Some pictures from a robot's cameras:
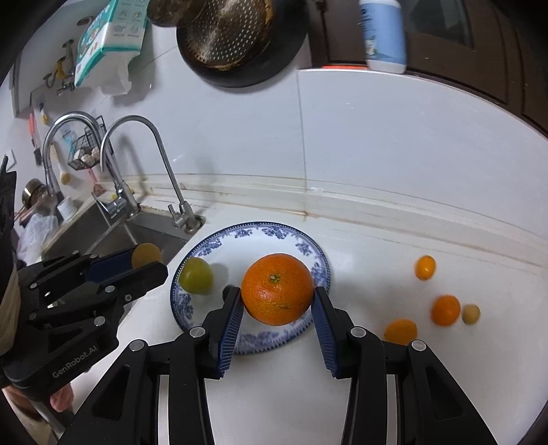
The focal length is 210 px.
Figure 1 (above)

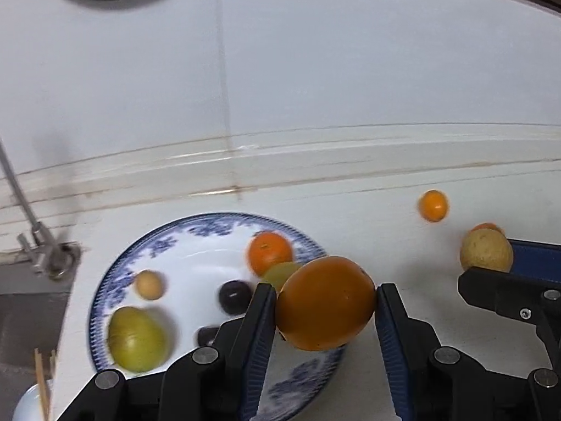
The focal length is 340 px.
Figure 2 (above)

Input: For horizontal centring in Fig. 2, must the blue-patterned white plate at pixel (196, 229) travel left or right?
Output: Right
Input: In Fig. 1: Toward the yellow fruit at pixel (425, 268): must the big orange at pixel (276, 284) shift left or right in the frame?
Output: Right
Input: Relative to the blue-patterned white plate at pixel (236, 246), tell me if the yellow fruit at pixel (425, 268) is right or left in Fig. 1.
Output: Right
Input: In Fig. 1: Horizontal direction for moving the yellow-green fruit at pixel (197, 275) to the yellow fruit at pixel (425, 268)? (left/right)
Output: Right
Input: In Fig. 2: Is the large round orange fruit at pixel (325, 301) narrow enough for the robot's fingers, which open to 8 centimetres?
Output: Yes
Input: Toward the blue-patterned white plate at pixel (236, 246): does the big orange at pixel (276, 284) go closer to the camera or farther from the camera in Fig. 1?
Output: Farther
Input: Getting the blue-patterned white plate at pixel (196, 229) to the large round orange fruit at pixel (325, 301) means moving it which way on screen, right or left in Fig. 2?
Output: Right
